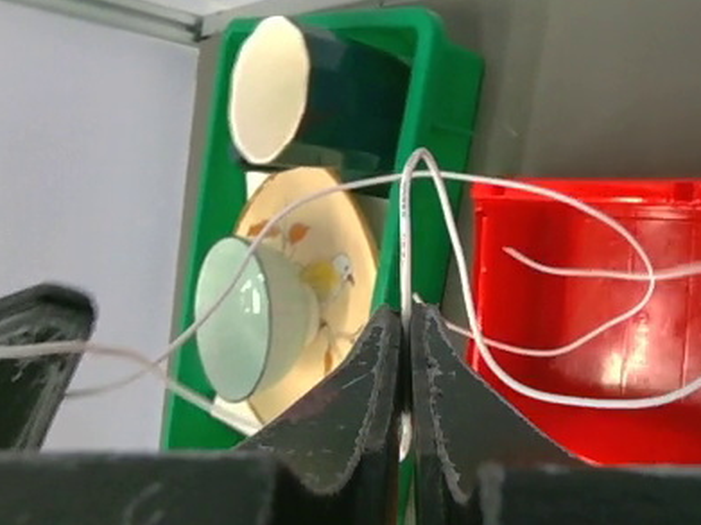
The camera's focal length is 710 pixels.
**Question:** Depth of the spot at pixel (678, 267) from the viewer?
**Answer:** 321 millimeters

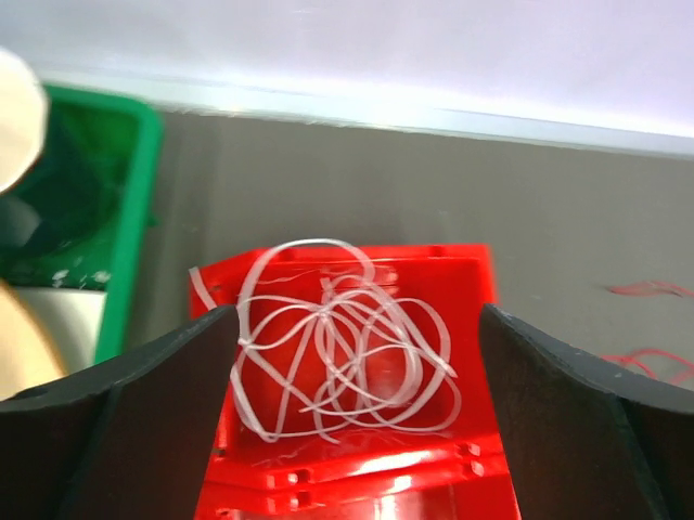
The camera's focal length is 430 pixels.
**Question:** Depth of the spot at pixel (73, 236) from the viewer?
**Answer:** 255 millimeters

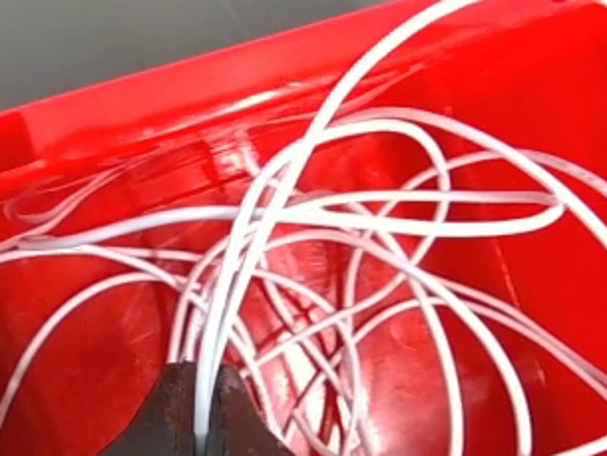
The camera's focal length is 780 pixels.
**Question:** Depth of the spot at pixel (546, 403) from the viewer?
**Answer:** 199 millimeters

